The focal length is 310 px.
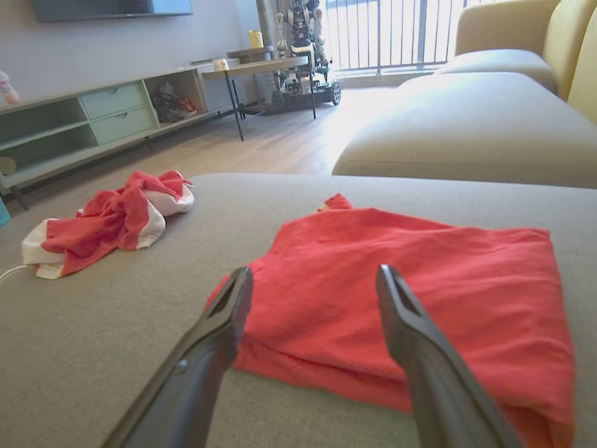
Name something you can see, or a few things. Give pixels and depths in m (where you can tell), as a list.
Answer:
- low cabinet [72, 125]: 1.871 m
- folded garment [420, 292]

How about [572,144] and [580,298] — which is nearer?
[580,298]

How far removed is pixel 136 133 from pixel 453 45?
3.296 metres

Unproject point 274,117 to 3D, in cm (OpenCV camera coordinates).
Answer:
(-22.0, -99.0, 295.9)

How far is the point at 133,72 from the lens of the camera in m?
2.459

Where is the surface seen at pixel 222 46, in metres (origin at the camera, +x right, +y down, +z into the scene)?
(-0.743, -1.728, 3.149)

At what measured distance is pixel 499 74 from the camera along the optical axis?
1.230 m

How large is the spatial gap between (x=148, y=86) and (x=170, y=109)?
217mm

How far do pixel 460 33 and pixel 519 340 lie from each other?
2.962 metres

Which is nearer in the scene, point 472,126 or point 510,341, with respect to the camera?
point 510,341

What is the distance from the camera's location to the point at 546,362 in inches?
5.67

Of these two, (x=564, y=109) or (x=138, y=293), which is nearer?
(x=138, y=293)

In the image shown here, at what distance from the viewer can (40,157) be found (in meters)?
1.867

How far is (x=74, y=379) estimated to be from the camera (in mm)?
234

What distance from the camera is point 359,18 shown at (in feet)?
12.182

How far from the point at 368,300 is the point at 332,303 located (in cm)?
2.5

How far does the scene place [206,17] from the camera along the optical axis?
2.958m

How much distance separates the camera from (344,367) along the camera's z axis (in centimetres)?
17.6
